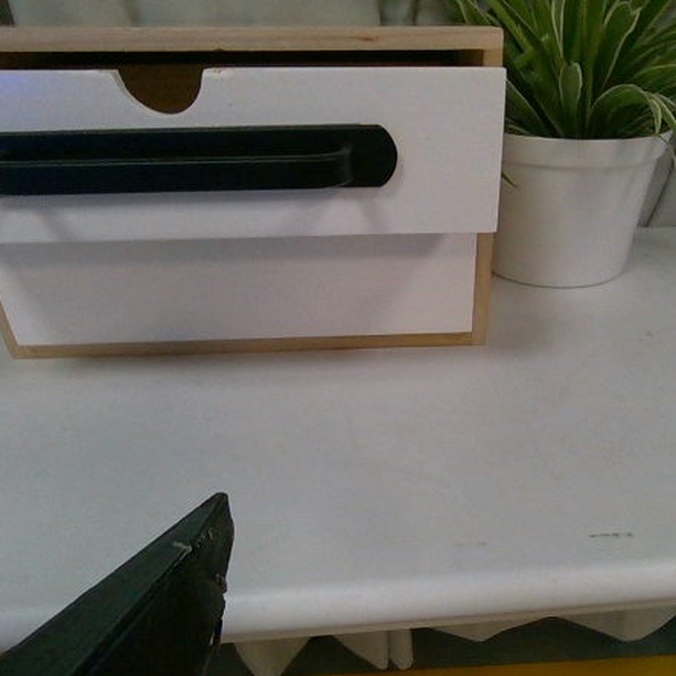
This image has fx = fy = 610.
The Euclidean distance from the gripper fingertips to the light-wood box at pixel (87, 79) is 29.7cm.
With respect to the fingers, the white pot at pixel (574, 194) is located on the right.
The along-axis distance from the fingertips to the white pot at pixel (574, 194) works out to 42.4cm.
